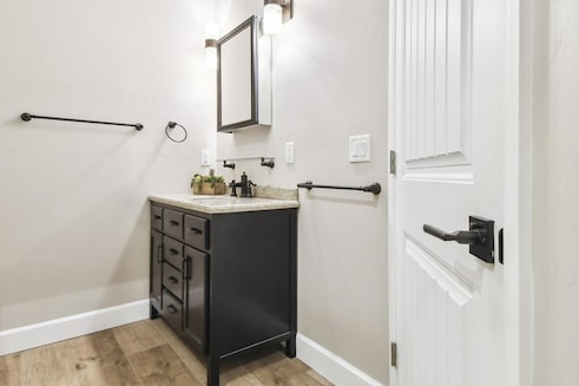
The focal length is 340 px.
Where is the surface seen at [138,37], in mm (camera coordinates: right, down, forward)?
(-1014, -1049, 2232)

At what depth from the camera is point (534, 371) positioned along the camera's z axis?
1.67 feet

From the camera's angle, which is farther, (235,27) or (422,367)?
(235,27)

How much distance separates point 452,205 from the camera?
2.39ft

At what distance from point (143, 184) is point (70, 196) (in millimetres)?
423

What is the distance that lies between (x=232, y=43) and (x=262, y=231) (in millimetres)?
1311

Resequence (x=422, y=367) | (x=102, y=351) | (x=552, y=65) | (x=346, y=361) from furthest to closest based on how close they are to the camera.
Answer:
(x=102, y=351), (x=346, y=361), (x=422, y=367), (x=552, y=65)

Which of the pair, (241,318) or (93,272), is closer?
(241,318)

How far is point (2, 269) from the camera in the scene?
190 cm

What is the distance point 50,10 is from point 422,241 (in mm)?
2370

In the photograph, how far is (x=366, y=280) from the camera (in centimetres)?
149

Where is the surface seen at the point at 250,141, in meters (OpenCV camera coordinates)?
(-0.26, -0.35, 2.23)

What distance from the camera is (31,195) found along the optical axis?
196 centimetres

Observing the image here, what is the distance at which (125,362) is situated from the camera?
1811 mm

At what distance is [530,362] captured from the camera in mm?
513

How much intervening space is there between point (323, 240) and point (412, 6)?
108 centimetres

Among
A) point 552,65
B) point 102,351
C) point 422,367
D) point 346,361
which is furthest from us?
point 102,351

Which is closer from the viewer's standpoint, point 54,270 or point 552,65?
point 552,65

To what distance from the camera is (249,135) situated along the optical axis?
2.24 m

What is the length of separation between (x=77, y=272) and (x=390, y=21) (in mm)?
2195

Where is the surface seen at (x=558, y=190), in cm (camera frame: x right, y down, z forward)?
(37, 0, 47)

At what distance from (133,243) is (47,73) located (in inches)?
45.3

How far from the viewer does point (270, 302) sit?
1773mm
